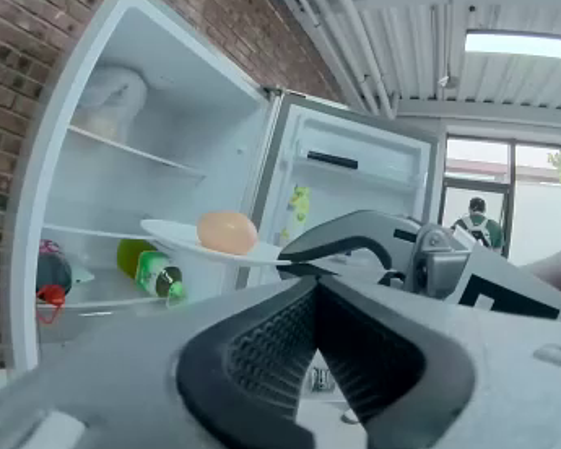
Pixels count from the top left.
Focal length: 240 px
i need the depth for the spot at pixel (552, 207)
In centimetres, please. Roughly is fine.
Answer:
220 centimetres
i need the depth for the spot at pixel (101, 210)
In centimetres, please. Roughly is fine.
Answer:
74 centimetres
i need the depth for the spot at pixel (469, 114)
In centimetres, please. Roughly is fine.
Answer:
244 centimetres
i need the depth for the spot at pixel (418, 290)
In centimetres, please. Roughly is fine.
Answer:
15 centimetres
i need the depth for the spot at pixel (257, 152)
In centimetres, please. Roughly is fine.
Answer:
64 centimetres
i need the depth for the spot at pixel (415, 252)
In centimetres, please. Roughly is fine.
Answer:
15 centimetres
